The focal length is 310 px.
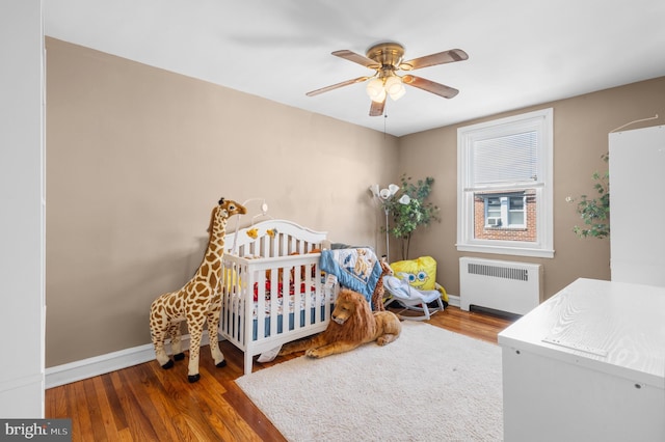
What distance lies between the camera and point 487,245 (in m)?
3.83

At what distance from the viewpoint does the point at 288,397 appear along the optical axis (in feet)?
6.54

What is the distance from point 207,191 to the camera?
9.26 feet

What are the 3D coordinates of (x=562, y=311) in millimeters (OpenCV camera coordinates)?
(866, 342, 1180)

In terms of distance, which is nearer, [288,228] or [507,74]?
[507,74]

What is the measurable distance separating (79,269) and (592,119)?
4595 millimetres

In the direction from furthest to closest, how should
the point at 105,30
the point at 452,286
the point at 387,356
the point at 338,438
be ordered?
the point at 452,286
the point at 387,356
the point at 105,30
the point at 338,438

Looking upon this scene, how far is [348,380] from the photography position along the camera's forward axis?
2.19 metres

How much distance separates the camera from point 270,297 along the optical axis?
247 centimetres

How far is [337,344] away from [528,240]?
254 centimetres

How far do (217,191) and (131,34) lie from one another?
4.22 feet

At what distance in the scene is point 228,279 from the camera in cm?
263

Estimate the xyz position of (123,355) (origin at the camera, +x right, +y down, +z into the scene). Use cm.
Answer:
(-160, 103, 239)

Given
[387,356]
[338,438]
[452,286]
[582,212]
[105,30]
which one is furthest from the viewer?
[452,286]

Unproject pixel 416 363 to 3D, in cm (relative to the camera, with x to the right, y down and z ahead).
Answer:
(65, 111, 244)

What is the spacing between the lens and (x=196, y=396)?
201 centimetres

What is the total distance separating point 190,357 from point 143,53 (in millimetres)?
2243

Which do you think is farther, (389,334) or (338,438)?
(389,334)

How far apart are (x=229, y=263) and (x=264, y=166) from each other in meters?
1.10

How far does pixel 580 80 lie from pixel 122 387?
4362mm

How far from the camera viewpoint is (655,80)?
107 inches

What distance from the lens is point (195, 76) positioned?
270 cm

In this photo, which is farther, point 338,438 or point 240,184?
point 240,184
